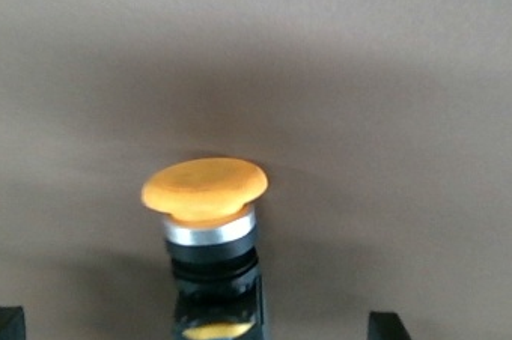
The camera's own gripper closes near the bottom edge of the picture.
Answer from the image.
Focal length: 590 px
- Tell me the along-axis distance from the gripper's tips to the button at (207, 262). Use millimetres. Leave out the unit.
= 15
